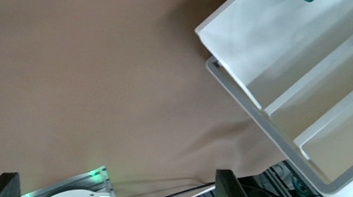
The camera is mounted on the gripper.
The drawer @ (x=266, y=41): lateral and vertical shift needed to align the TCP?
right 210 mm; up 49 mm
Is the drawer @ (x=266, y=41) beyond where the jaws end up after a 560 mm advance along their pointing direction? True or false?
false
